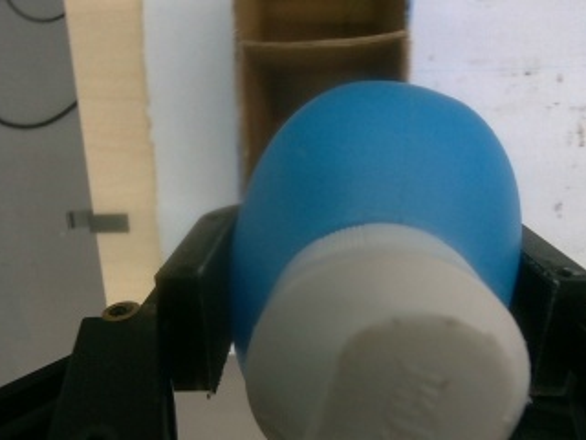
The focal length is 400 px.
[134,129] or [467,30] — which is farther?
[134,129]

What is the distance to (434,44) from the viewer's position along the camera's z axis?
37.0 centimetres

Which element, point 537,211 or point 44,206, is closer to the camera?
point 537,211

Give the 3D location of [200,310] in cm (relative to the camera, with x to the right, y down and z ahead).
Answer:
(-1.7, 1.7, 7.5)

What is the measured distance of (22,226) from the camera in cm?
112.8

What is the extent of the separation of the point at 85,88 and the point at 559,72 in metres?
0.474

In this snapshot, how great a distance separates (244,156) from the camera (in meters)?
0.242

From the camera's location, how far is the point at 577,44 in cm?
36.0

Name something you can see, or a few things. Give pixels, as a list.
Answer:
- white cap (392, 338)
- bottle (383, 165)

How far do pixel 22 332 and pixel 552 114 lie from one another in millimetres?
1398

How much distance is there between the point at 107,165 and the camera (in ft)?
1.430

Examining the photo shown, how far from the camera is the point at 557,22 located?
358 millimetres

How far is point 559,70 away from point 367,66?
227 millimetres

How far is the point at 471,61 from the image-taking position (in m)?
0.370

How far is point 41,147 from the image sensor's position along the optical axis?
107.9 cm

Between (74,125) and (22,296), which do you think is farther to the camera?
(22,296)

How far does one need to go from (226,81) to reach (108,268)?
0.247 metres

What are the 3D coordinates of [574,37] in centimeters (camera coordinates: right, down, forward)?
(26.5, -17.2, 35.9)
